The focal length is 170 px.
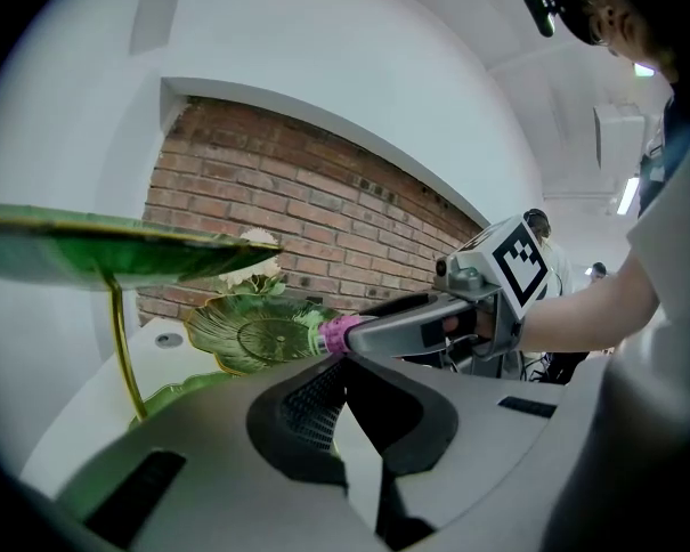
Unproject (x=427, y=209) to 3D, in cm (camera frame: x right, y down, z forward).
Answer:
(40.3, -32.5, 76.6)

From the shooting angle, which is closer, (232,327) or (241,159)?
(232,327)

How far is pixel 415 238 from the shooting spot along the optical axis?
76.7 cm

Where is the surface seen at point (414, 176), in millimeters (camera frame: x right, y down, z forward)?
(292, -416, 631)

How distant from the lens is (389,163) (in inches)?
24.96

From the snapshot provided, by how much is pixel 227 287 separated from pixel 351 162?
590 mm

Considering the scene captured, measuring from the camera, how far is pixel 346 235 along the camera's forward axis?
623 millimetres

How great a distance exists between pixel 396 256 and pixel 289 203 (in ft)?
1.589

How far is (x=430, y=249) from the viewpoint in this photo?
82.2 centimetres

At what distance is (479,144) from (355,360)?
4.046ft

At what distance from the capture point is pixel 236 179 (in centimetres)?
43.6

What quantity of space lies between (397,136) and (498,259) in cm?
58.1

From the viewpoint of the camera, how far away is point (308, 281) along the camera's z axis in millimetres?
597

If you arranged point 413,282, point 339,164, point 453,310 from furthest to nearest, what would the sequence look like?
point 413,282, point 339,164, point 453,310

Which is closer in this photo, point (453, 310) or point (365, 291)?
point (453, 310)

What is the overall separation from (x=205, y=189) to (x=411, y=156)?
2.225 feet

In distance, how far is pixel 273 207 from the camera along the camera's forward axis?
0.502 meters

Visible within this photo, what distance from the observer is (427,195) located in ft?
2.462

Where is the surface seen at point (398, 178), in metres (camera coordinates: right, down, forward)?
(0.233, -0.421, 0.667)

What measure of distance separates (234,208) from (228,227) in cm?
6.2

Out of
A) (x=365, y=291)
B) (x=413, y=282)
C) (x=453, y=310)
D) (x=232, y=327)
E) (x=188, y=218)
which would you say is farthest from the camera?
(x=413, y=282)

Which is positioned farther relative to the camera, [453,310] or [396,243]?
[396,243]

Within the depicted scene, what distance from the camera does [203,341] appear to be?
111mm
